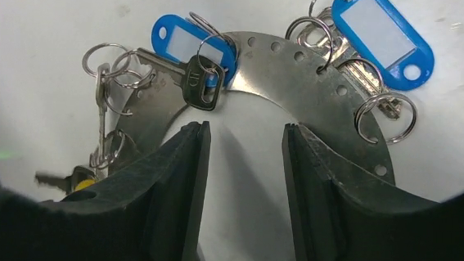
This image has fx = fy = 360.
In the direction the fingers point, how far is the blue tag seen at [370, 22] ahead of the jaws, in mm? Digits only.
31

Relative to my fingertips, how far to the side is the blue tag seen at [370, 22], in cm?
right by 5.0

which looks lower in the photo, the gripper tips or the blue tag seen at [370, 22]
the gripper tips

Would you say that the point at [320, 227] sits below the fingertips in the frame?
yes

